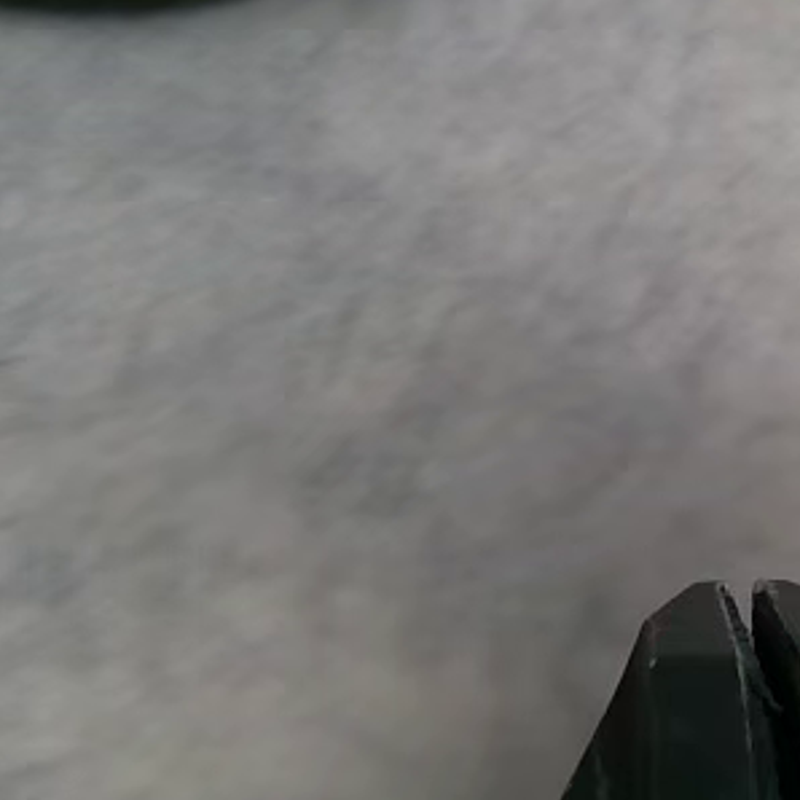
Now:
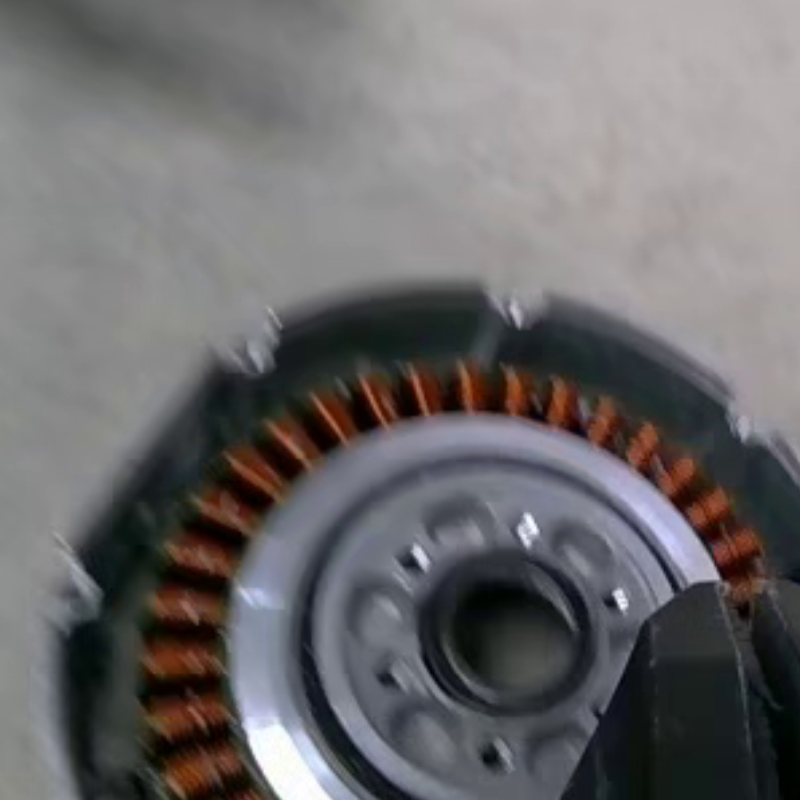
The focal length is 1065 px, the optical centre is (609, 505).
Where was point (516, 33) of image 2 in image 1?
out of view
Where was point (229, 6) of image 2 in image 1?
out of view
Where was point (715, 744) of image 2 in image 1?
on the gripper
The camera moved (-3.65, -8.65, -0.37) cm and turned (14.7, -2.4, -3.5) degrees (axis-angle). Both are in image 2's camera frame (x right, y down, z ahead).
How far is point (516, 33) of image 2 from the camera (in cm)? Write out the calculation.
In image 1: out of view, so can't triangulate
Depth ≈ 20.6 cm
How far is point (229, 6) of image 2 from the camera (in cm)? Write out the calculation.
In image 1: out of view, so can't triangulate
Depth ≈ 18.2 cm
